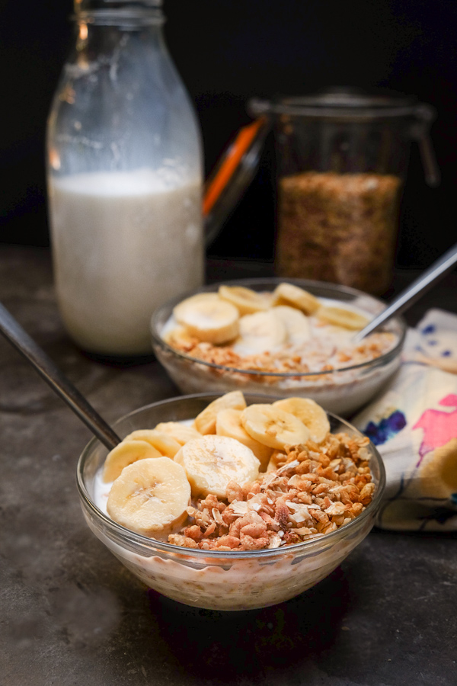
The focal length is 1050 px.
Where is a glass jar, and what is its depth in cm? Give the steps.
Location: (343, 183)
Opposite edges: (330, 280), (356, 91)
Size in the image = √((356 − 330)² + (280 − 91)²) = 191 px
True size ≈ 13.1 cm
Depth = focal length × true size / size in the image = 1050 × 13.1 / 191 = 72.0 cm
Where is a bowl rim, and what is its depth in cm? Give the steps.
Location: (213, 552)
Opposite edges: (81, 495), (378, 509)
Size in the image = √((378 − 81)² + (509 − 495)²) = 297 px
True size ≈ 11.6 cm
Depth = focal length × true size / size in the image = 1050 × 11.6 / 297 = 41.0 cm
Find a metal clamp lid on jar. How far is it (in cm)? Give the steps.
Location: (360, 114)
Opposite edges: (250, 99), (429, 129)
Size in the image = √((429 − 250)² + (129 − 99)²) = 181 px
True size ≈ 12.3 cm
Depth = focal length × true size / size in the image = 1050 × 12.3 / 181 = 71.4 cm
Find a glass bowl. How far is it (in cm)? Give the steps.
Location: (219, 567)
Opposite edges: (80, 496), (338, 562)
Size in the image = √((338 − 80)² + (562 − 496)²) = 266 px
True size ≈ 10.5 cm
Depth = focal length × true size / size in the image = 1050 × 10.5 / 266 = 41.4 cm
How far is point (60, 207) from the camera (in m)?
0.64
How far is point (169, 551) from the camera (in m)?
0.41
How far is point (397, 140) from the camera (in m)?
0.73
